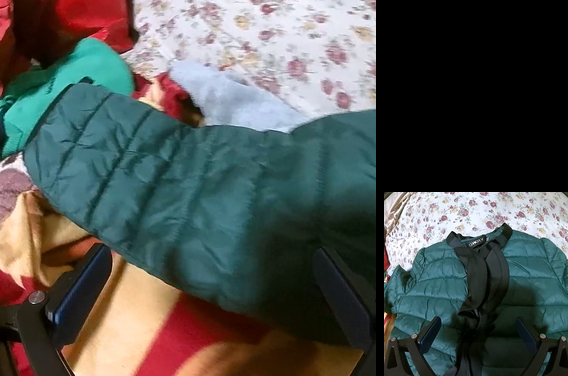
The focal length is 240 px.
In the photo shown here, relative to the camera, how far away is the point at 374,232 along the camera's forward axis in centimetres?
10.5

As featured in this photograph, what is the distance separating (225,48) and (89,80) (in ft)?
0.623

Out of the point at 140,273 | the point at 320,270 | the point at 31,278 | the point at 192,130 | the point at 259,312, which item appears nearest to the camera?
the point at 320,270

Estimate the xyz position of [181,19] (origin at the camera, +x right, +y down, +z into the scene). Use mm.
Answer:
(-18, -278, 333)

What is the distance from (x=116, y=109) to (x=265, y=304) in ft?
0.720

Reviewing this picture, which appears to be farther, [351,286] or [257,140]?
[257,140]

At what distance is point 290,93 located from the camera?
27.0cm

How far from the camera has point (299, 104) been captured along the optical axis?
0.265 metres

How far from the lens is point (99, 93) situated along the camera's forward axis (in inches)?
9.39

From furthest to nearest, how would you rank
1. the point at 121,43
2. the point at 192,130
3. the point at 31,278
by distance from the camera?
the point at 121,43 > the point at 192,130 > the point at 31,278

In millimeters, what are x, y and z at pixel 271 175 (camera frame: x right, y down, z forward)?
(59, -8, 165)

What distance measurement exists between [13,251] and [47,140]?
0.367ft

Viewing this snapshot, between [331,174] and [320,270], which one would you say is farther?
[331,174]

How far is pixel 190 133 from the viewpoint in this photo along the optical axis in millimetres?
240

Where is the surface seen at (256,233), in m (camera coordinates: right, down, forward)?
(0.042, 0.029, 0.146)

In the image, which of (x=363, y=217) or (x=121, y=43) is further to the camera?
(x=121, y=43)

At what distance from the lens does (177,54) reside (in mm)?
352

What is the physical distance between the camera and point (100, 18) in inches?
13.57

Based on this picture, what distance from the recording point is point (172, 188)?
0.203 m

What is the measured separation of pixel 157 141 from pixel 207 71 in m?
0.109

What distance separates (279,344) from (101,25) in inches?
19.86

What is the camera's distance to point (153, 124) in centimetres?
23.9

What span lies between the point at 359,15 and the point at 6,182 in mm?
473
